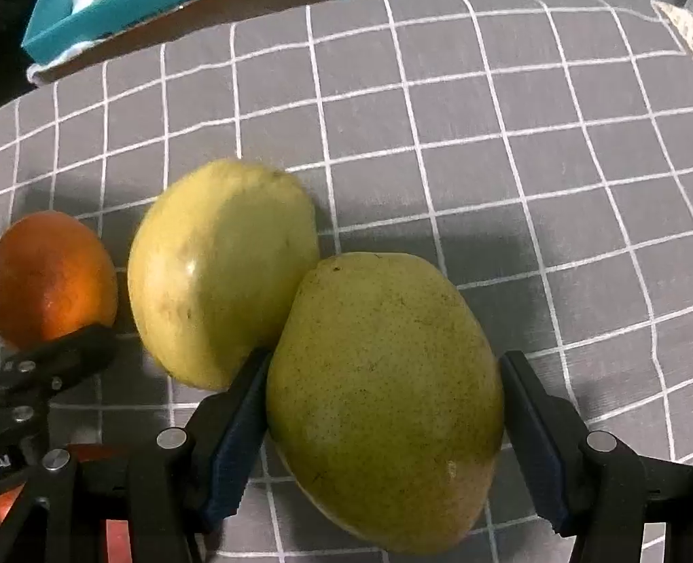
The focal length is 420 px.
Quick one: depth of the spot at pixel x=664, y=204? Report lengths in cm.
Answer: The spot at pixel x=664, y=204 sits about 14.6 cm away.
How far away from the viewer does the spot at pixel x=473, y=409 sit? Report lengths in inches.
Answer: It's about 3.3 in away.
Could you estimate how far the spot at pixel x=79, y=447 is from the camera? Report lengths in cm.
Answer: Maybe 15.6 cm.
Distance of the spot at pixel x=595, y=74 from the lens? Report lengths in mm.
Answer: That's 161 mm.
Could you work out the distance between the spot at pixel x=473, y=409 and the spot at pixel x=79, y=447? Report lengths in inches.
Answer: Around 6.9 in.
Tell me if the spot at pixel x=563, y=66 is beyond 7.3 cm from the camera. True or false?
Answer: true
